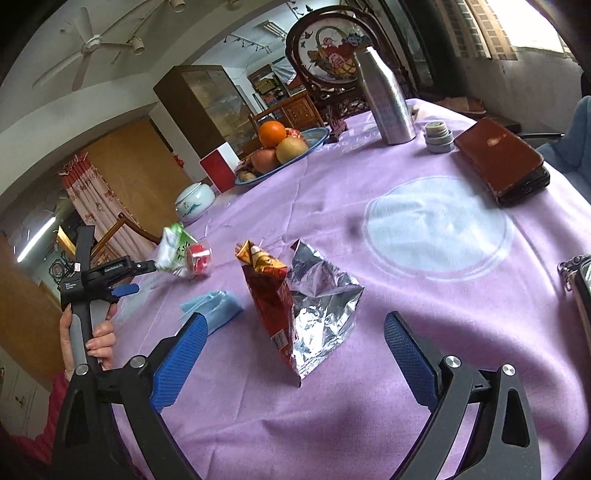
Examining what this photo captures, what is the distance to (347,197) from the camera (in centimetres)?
30.8

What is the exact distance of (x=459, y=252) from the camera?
15.6 cm

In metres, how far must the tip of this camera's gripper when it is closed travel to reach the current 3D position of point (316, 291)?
0.021

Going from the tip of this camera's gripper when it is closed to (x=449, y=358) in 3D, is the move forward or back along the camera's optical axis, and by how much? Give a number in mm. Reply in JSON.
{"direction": "back", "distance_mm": 65}

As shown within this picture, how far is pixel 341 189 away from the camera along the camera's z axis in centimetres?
33.2

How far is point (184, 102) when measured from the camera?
2.081 metres

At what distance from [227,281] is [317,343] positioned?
0.623ft

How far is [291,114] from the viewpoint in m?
1.171

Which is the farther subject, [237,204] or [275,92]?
[275,92]

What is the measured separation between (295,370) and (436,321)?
9.7 centimetres

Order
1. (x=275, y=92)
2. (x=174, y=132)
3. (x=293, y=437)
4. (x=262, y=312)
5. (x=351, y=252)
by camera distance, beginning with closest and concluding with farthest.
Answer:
(x=293, y=437), (x=262, y=312), (x=351, y=252), (x=174, y=132), (x=275, y=92)

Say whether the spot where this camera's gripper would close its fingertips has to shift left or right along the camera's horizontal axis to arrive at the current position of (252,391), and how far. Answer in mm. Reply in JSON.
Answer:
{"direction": "left", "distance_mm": 38}

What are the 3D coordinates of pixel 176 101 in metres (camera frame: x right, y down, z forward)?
(-1.493, -1.849, 2.059)

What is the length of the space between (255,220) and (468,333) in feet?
1.202

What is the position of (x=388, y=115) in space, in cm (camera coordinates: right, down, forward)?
(16.8, -25.5, 34.6)

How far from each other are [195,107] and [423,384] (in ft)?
9.943

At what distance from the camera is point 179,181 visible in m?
2.488

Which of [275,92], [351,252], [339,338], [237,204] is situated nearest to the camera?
[339,338]

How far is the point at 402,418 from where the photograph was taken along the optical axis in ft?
0.312

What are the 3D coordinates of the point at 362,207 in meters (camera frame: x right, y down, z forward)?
(0.079, -0.054, 0.271)

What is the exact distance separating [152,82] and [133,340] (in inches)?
124.57

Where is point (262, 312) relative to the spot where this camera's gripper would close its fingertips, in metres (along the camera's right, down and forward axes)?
(-0.030, 0.013, 0.051)

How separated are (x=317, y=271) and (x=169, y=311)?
295 mm

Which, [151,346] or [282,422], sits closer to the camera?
[282,422]

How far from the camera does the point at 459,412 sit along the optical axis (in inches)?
1.59

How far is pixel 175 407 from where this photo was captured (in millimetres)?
168

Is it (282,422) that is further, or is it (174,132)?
(174,132)
